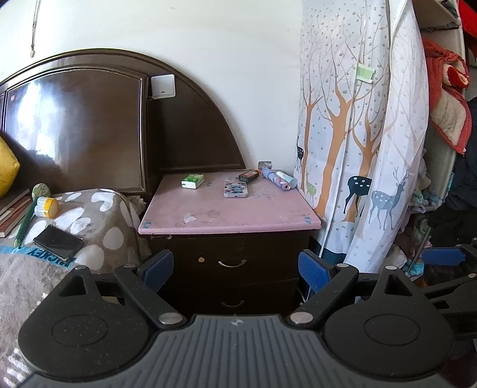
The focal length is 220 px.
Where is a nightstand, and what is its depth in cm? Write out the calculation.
Position in the image: (230, 215)
Endpoints: (150, 243), (308, 241)
Span in pixels = √((308 - 150)² + (243 - 241)²) = 158 px
True span ≈ 43.4 cm
Depth = focal length × true span / span in pixels = 220 × 43.4 / 158 = 60.4 cm
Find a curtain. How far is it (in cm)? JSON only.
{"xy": [358, 134], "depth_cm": 44.0}
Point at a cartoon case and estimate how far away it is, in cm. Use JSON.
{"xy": [235, 187], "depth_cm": 72.0}
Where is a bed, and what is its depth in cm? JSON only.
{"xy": [89, 215], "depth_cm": 51.6}
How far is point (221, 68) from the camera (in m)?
0.701
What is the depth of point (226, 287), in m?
0.661
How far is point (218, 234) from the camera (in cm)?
54.8
